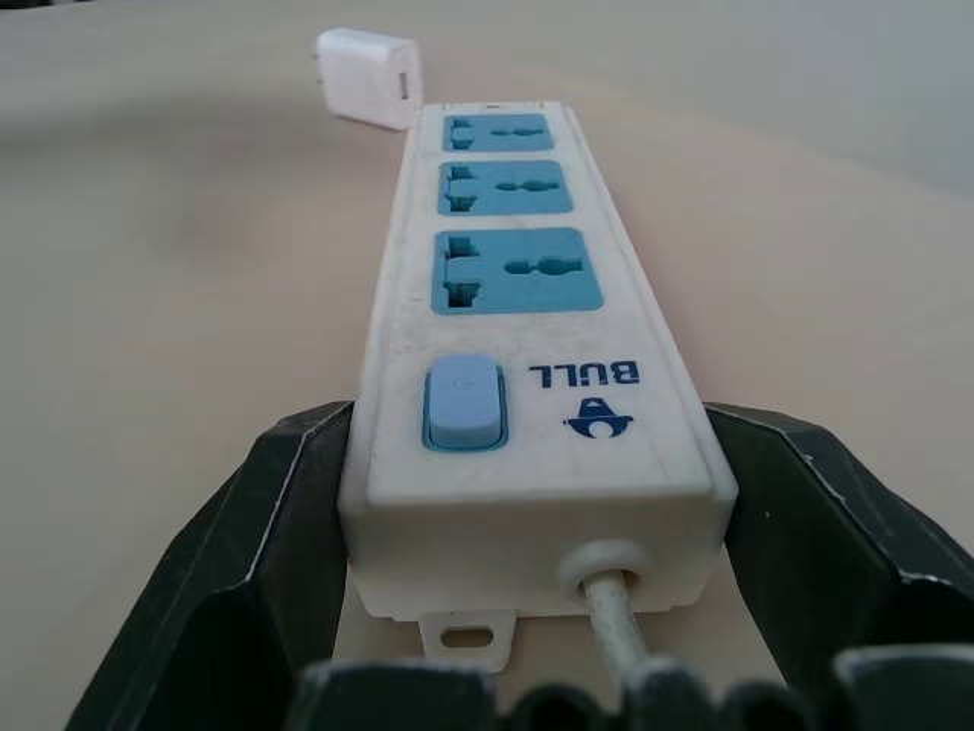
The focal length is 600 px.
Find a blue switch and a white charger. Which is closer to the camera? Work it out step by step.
Blue switch: at (461, 402), depth ≈ 8.4 cm
White charger: at (364, 76), depth ≈ 25.2 cm
Comparison: 8.4 < 25.2
Closer to the camera: blue switch
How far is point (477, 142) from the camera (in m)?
0.166
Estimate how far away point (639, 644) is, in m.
0.078
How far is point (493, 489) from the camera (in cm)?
7.7
